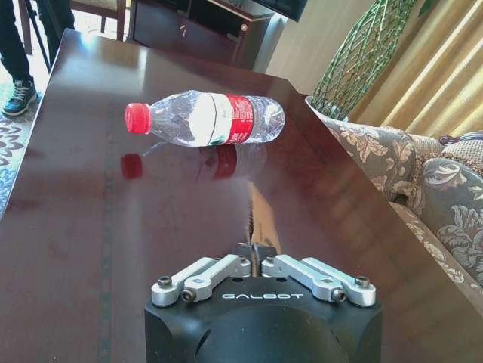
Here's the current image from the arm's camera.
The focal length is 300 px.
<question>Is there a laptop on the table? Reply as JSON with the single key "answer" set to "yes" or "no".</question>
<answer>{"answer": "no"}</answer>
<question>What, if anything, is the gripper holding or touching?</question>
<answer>It isn't clearly holding anything, though a thin brown pointed piece is visible at the tip of its jaws.</answer>
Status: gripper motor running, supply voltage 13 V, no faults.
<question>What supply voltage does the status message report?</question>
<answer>13 V</answer>
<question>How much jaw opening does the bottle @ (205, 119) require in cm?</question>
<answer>6.2 centimetres</answer>
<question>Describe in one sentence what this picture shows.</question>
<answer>A black and silver gripper reaches over a shiny dark brown table where a clear plastic bottle with a red cap lies on its side, with a floral-patterned sofa to the right.</answer>
